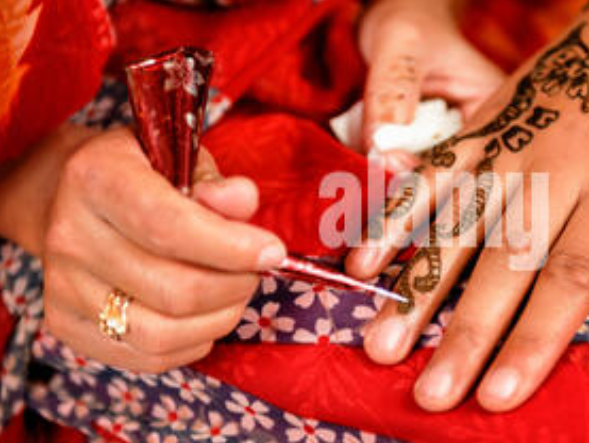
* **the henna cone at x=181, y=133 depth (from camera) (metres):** 0.406
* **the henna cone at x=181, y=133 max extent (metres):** 0.130
